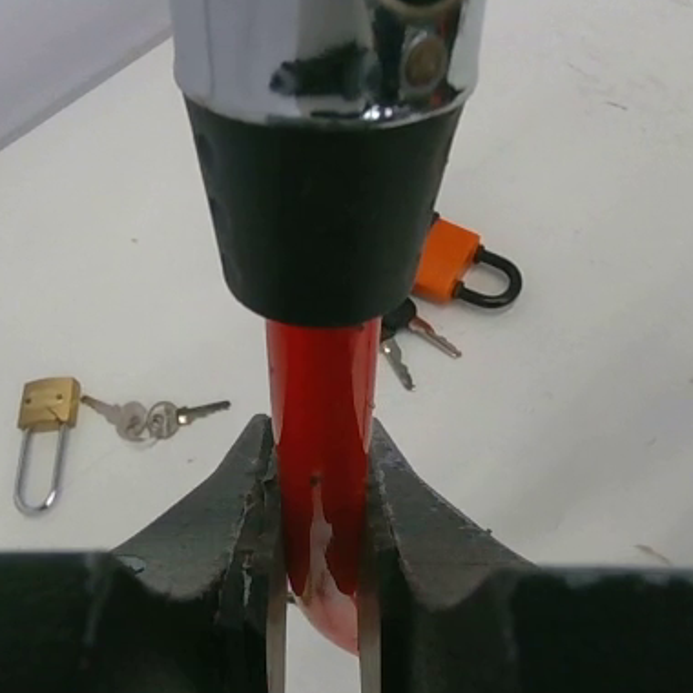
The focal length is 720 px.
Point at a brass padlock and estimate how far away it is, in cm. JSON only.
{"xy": [51, 400], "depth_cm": 37.8}
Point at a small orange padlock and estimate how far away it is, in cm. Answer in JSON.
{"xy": [453, 248], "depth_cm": 37.2}
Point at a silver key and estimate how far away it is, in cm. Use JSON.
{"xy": [394, 351], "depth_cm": 36.8}
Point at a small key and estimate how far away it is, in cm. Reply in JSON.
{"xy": [165, 418], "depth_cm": 37.0}
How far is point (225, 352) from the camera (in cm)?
38.7
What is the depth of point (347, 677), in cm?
29.9
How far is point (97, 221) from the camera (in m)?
0.451
